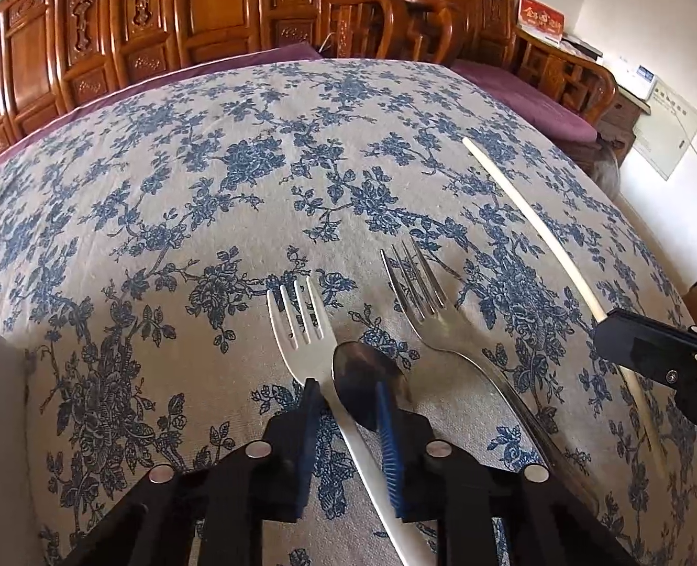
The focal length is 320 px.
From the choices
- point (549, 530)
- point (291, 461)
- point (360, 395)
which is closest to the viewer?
point (549, 530)

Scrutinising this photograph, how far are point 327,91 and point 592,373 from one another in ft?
1.182

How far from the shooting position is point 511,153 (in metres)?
0.277

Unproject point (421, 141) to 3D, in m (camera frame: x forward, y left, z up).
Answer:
(0.262, -0.064, 0.126)

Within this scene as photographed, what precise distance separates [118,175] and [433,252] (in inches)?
10.21

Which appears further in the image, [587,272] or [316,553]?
[587,272]

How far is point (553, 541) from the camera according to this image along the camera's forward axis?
0.037 m

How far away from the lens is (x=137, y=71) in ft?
2.314

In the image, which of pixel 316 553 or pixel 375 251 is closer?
pixel 316 553

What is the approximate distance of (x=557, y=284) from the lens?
177 mm

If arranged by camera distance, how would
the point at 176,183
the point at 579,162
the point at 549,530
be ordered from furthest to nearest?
the point at 579,162
the point at 176,183
the point at 549,530

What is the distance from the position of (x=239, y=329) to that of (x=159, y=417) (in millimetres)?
56

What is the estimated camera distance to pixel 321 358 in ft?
0.451

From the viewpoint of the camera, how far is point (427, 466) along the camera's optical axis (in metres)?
0.068

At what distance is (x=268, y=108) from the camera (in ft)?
0.936

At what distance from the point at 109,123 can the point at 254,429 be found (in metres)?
0.407

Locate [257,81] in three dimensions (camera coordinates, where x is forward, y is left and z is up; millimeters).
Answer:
(338, 113, 256)

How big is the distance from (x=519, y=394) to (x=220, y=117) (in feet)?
1.096

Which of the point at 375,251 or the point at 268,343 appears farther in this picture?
the point at 375,251

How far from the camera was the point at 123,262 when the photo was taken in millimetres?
161

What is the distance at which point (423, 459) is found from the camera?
0.230 feet

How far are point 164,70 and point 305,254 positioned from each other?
105.5 cm

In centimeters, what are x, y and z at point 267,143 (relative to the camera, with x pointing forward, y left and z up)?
(24.1, 6.5, 11.5)
